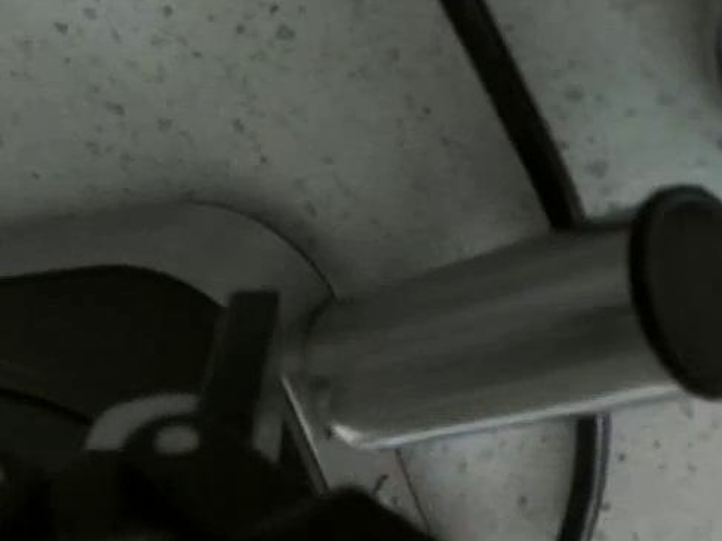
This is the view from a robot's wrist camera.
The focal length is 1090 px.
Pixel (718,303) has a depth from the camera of 6.6 inches.
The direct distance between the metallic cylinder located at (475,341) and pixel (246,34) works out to 3.1 inches.
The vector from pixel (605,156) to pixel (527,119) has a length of 0.6 inches.
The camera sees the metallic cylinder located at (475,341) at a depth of 7.0 inches.
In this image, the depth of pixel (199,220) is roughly 8.7 inches.
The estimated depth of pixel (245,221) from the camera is 8.8 inches.
